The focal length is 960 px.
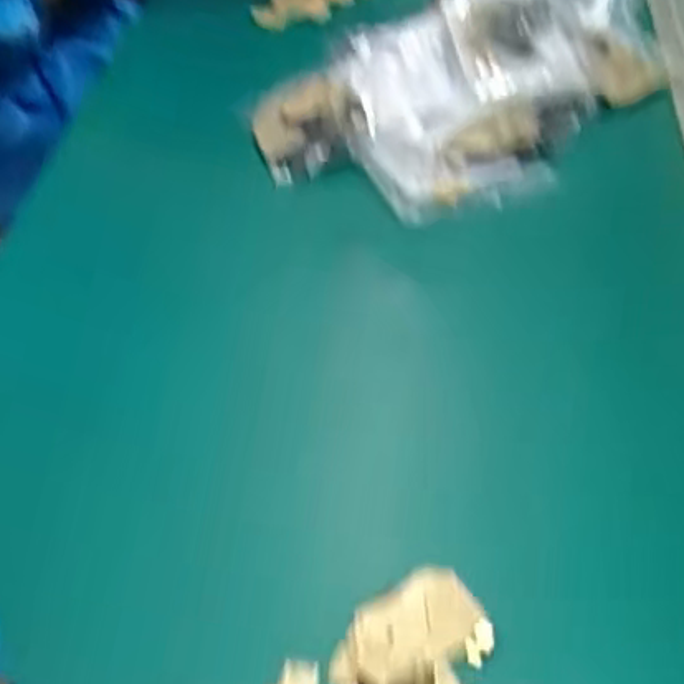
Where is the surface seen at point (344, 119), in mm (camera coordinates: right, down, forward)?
(2, -111, 483)

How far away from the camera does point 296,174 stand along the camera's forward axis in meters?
0.46

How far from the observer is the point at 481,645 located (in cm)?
27.5

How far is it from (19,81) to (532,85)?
425mm

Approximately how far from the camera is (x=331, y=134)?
46.7 cm

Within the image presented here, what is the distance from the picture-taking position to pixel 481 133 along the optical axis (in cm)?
45.8

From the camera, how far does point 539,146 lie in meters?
0.46

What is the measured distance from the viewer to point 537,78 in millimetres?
470

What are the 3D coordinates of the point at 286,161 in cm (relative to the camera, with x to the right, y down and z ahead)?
(-2.6, -8.5, 45.7)

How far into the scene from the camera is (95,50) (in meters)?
0.74

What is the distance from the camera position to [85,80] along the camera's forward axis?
741mm

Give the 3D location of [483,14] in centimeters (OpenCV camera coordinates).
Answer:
(8.3, -19.0, 56.3)

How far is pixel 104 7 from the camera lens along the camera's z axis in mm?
849
